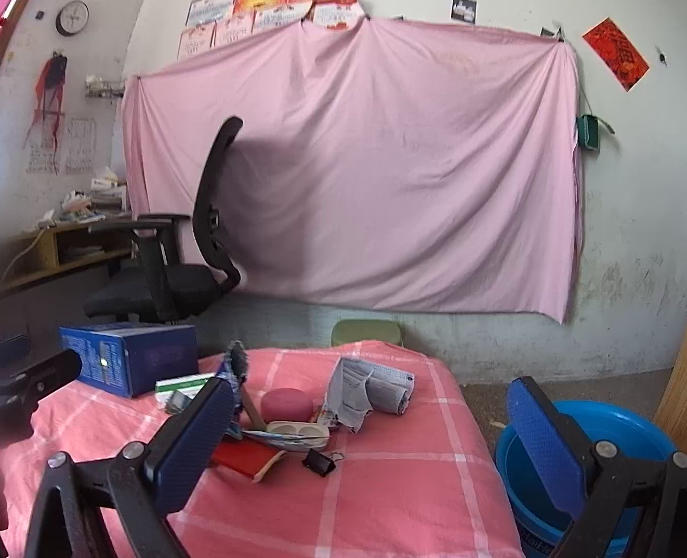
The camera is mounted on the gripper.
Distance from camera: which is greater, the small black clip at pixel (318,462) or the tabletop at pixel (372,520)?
The small black clip

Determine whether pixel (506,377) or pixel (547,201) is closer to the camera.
Pixel (547,201)

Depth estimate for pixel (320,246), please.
1119 mm

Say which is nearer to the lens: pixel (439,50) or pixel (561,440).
Pixel (561,440)

